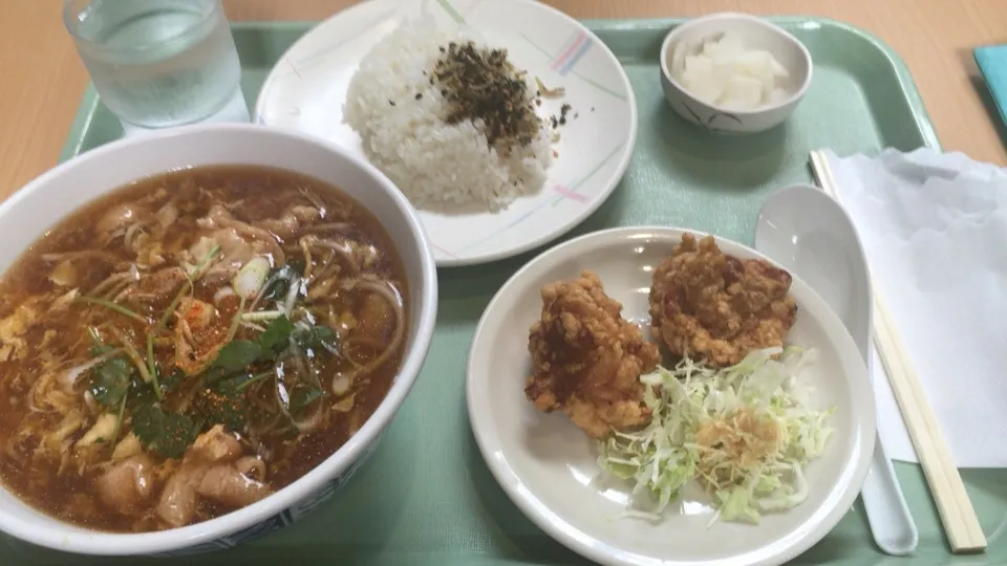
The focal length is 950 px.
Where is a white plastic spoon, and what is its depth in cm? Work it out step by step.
Pixel: (847, 291)
Opposite edges: (796, 184), (906, 552)
Size in the image = sqrt((906 - 796)**2 + (552 - 184)**2) = 384 px
Real size ~ 17.9 cm
Distance = focal length * real size / size in the image = 950 * 17.9 / 384 = 44.3 cm
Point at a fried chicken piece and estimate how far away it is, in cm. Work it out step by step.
Pixel: (587, 358)
Opposite edges: (562, 283), (611, 430)
Size in the image = sqrt((611 - 562)**2 + (430 - 283)**2) = 155 px
Real size ~ 6.2 cm
Distance = focal length * real size / size in the image = 950 * 6.2 / 155 = 38.0 cm
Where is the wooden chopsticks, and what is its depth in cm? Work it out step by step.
Pixel: (918, 412)
Opposite edges: (814, 151), (971, 550)
Size in the image = sqrt((971 - 814)**2 + (550 - 151)**2) = 429 px
Real size ~ 17.6 cm
Distance = focal length * real size / size in the image = 950 * 17.6 / 429 = 39.0 cm
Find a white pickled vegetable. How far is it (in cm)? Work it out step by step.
Pixel: (728, 72)
Opposite edges: (671, 60), (785, 91)
Size in the image = sqrt((785 - 671)**2 + (91 - 60)**2) = 118 px
Real size ~ 6.2 cm
Distance = focal length * real size / size in the image = 950 * 6.2 / 118 = 49.9 cm
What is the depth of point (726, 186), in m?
0.484
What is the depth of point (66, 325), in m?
0.349
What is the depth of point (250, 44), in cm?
54.5
